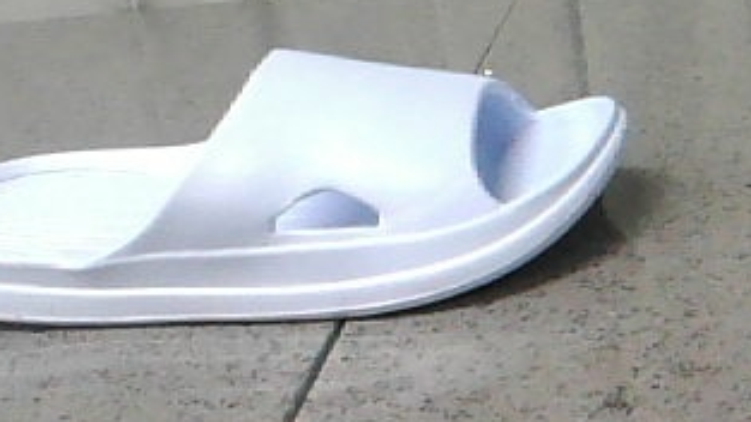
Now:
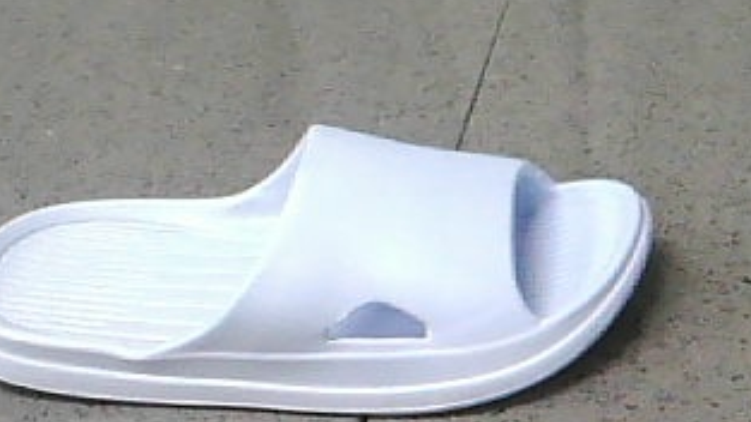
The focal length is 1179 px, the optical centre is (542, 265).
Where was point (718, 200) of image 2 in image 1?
[718, 133]
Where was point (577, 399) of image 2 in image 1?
[570, 287]
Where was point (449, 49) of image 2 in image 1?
[443, 58]
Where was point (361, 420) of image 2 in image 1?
[337, 323]
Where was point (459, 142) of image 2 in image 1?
hidden
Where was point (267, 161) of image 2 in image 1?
hidden
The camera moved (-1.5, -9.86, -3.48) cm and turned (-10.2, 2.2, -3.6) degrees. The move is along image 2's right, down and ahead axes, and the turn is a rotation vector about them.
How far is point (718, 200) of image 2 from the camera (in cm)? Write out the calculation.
In image 1: (718, 133)
Lens distortion: small
With the camera's turn undone = (718, 133) rotated by (10.2, -2.2, 3.6) degrees = (692, -74)
Parallax in y = -74 − 200 = -274 px
Pixels from centre = -74 − 265 = -339 px
Depth = (focal length × move down − pixels from centre × move ahead) / parallax = (1179 × (-9.86) − (-339) × (-3.48)) / (-274) = (-11624.94 − 1179.72) / (-274) = -12804.66 / (-274) = 46.7 cm
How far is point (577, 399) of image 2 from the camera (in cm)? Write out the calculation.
In image 1: (570, 287)
Lens distortion: small
With the camera's turn undone = (570, 287) rotated by (10.2, -2.2, 3.6) degrees = (530, 76)
Parallax in y = 76 − 399 = -323 px
Pixels from centre = 76 − 265 = -189 px
Depth = (focal length × move down − pixels from centre × move ahead) / parallax = (1179 × (-9.86) − (-189) × (-3.48)) / (-323) = (-11624.94 − 657.72) / (-323) = -12282.66 / (-323) = 38.0 cm
